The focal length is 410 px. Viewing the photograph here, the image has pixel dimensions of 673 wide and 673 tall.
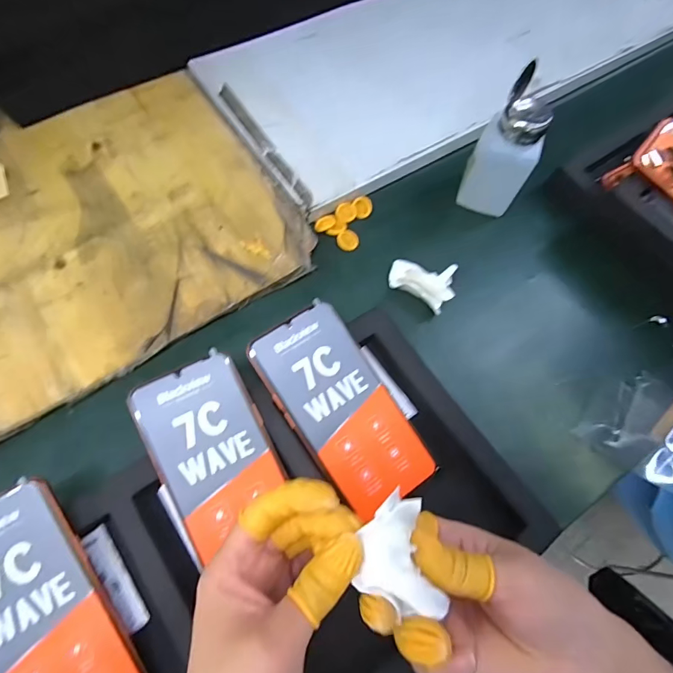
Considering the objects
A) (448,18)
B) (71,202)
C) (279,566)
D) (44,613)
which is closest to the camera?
(279,566)

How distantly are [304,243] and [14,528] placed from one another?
30.2 centimetres

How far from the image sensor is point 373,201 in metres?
0.42

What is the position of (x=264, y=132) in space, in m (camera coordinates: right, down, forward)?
(-0.076, -0.216, 0.433)

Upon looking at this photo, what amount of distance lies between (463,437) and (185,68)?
499 mm

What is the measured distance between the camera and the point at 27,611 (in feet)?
0.82

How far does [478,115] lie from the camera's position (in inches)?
17.46

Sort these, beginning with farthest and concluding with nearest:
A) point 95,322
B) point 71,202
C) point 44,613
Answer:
1. point 71,202
2. point 95,322
3. point 44,613

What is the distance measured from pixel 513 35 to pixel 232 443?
23.41 inches

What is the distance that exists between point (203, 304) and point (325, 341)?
0.12m

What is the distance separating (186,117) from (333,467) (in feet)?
1.30

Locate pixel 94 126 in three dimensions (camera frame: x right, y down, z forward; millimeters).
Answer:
(-257, -224, 433)

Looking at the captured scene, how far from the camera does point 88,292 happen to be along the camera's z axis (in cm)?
36.3

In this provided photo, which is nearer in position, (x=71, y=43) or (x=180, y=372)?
(x=180, y=372)

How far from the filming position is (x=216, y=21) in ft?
1.50

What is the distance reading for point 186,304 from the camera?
1.178ft

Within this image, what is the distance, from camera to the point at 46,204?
1.298ft

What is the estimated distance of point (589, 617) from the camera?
8.20 inches

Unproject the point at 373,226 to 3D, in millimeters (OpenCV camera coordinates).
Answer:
(38, -113, 416)

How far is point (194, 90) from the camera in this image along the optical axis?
456 mm

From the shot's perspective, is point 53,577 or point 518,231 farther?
point 518,231

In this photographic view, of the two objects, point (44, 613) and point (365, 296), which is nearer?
point (44, 613)

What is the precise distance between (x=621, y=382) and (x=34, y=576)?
485 mm
